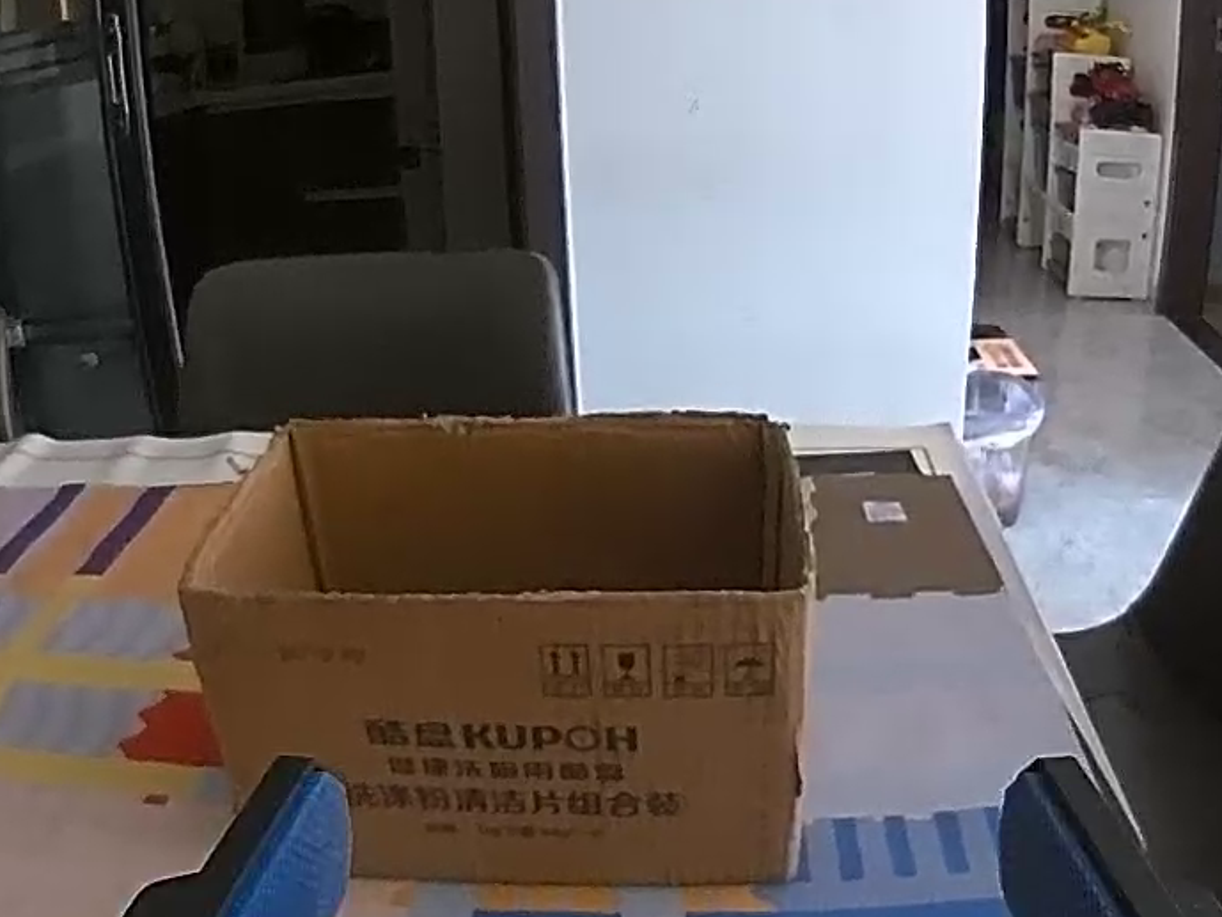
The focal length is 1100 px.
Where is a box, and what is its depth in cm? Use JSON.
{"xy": [534, 641], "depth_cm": 37.2}
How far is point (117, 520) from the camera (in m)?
0.74
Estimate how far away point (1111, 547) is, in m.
2.14
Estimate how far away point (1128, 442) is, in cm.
257.2
